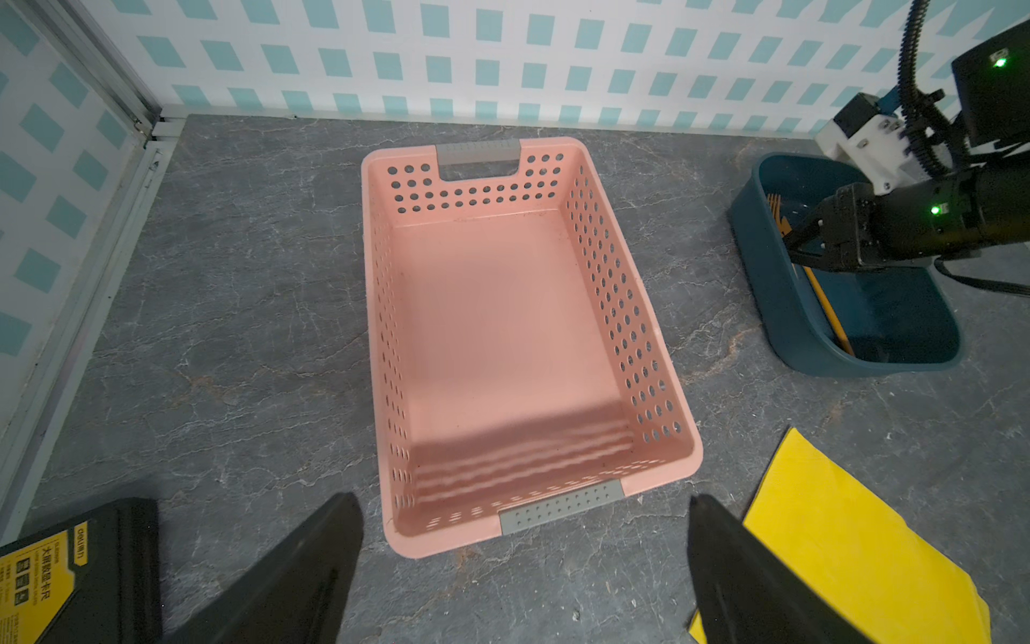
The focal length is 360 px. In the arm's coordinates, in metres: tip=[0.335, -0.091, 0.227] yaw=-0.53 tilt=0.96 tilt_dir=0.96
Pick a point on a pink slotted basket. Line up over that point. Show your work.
Pink slotted basket: pixel (534, 419)
Spot straight below the gripper: (491, 516)
Gap right in the picture: about 0.041 m
Gap up in the picture: about 0.071 m
Picture right, in the arm's axes = (cos(yaw), sin(yaw)) = (cos(-0.53), sin(-0.53)) = (0.863, -0.506)
Picture up, in the arm's axes = (-sin(yaw), cos(yaw)) = (0.506, 0.863)
Move = gap right * picture right + gap up * picture up = 0.041 * (0.863, -0.506) + 0.071 * (0.506, 0.863) = (0.071, 0.041) m
New position = tip + move = (0.335, -0.091) + (0.071, 0.041) = (0.406, -0.050) m
Distance to move = sqrt(0.071^2 + 0.041^2) = 0.082 m
Lined up to begin with (within 0.02 m)? 0.082 >= 0.02, so no
